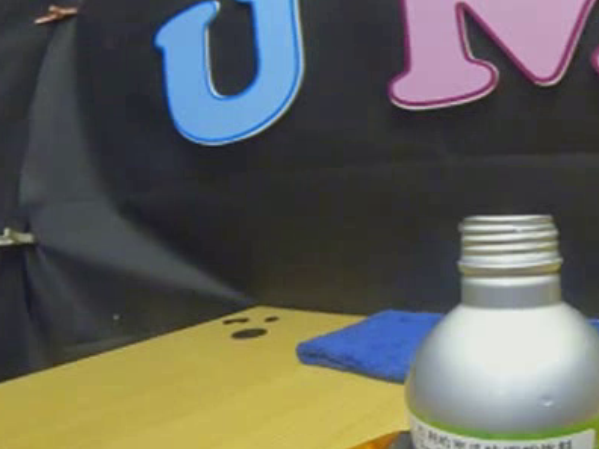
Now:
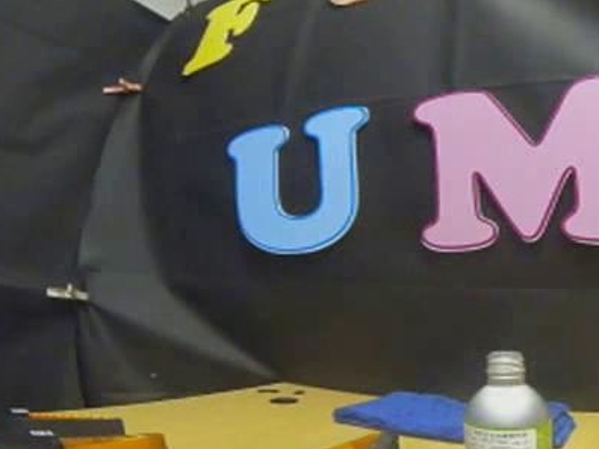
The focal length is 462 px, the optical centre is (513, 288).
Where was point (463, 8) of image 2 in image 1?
out of view
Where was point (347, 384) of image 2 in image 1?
[329, 303]
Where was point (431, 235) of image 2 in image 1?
[403, 88]
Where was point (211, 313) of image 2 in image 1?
[163, 238]
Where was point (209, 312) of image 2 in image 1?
[162, 237]
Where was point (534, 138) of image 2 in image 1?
out of view
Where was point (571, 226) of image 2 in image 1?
out of view
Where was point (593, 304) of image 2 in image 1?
out of view
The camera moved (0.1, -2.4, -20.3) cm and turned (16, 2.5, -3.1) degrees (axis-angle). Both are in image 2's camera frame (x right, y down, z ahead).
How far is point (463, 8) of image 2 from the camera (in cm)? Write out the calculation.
Match in image 1: out of view, so can't triangulate
Estimated depth ≈ 59.0 cm
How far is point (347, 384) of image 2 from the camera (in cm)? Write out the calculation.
Match in image 1: (329, 303)
Lens distortion: too large to triangulate
Estimated depth ≈ 76.0 cm
